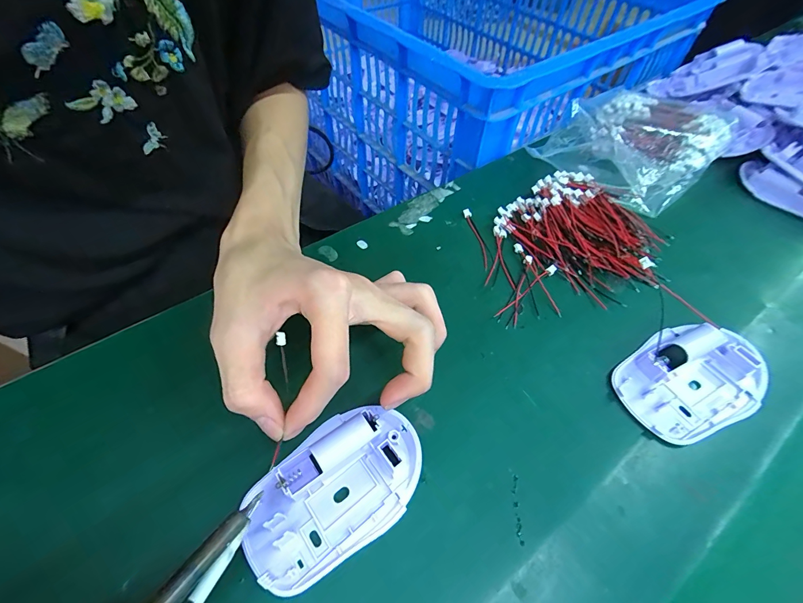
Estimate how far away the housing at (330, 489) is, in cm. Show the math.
Edge pixels: (245, 557), (416, 431)
Actual size ≈ 11.1 cm
Size in pixels = √((416 - 245)² + (557 - 431)²) = 212 px
Focal length ≈ 360 px
Depth = focal length × actual size / size in pixels = 360 × 11.1 / 212 = 18.8 cm
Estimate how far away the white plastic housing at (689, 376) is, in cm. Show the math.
Edge pixels: (642, 426), (747, 339)
Actual size ≈ 8.4 cm
Size in pixels = √((747 - 642)² + (426 - 339)²) = 136 px
Depth = focal length × actual size / size in pixels = 360 × 8.4 / 136 = 22.2 cm
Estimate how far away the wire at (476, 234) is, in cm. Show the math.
Edge pixels: (465, 208), (488, 265)
Actual size ≈ 5.3 cm
Size in pixels = √((488 - 465)² + (265 - 208)²) = 61 px
Depth = focal length × actual size / size in pixels = 360 × 5.3 / 61 = 31.3 cm
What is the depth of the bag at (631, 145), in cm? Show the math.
Edge pixels: (528, 152), (735, 119)
Actual size ≈ 21.0 cm
Size in pixels = √((735 - 528)² + (152 - 119)²) = 210 px
Depth = focal length × actual size / size in pixels = 360 × 21.0 / 210 = 36.0 cm
